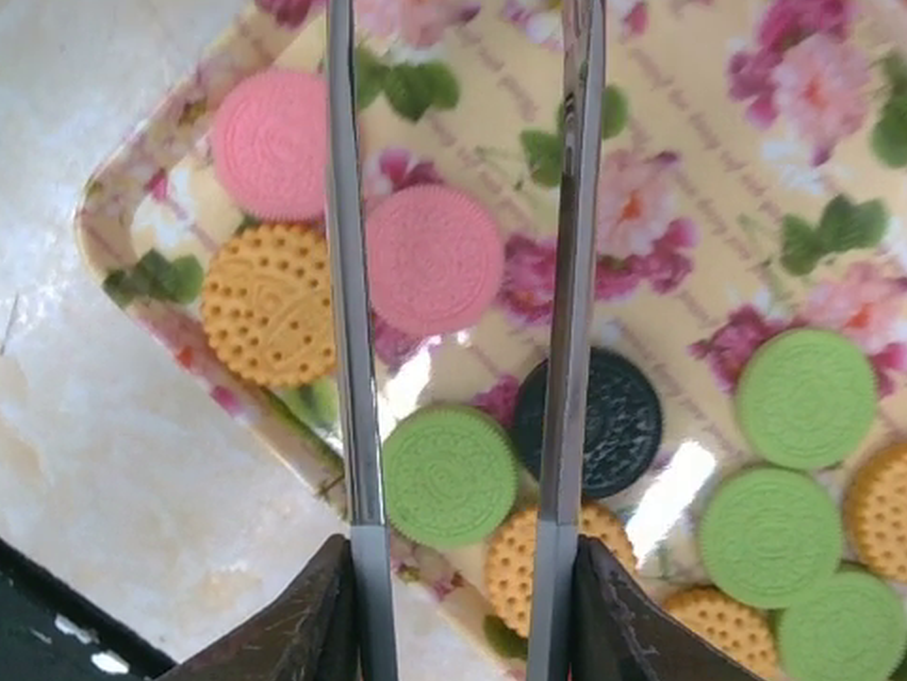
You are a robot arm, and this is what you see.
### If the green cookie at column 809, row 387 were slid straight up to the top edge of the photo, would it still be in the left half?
no

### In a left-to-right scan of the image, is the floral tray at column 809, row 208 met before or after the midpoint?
after

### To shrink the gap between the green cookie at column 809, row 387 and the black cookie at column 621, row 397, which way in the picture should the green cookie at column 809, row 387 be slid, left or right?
left

